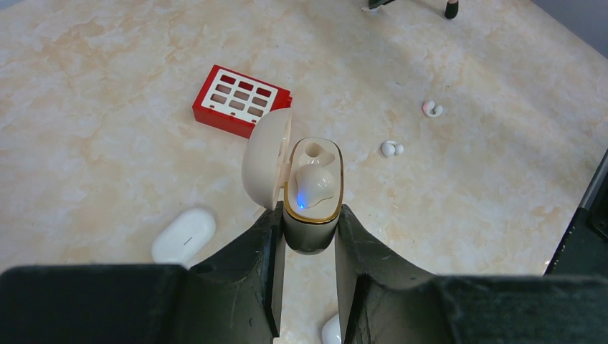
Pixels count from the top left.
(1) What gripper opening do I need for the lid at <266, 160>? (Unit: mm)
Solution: ~17 mm
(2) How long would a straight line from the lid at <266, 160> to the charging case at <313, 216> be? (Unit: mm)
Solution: ~27 mm
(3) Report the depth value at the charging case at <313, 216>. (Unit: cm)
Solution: ~11.3 cm
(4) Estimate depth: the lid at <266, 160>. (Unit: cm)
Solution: ~11.4 cm
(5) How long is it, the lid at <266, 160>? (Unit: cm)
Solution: ~3.8 cm
